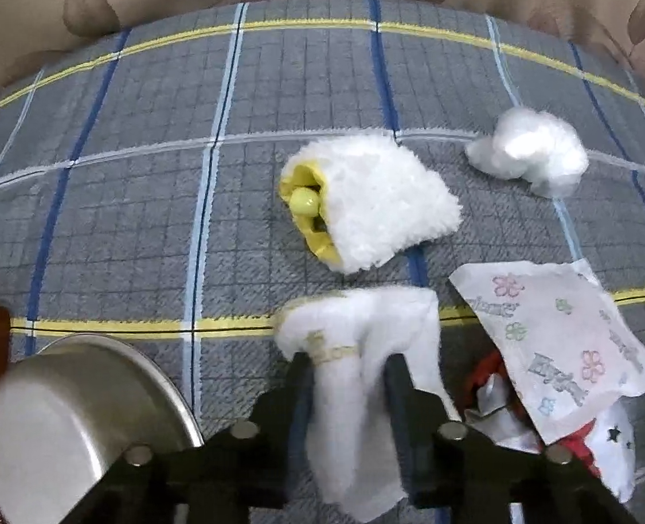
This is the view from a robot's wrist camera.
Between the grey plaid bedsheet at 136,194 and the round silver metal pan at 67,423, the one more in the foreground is the round silver metal pan.
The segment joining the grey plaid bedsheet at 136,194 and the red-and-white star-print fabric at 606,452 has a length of 11 inches.
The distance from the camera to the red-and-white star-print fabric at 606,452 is 4 inches.
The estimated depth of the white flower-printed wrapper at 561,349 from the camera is 4 inches.
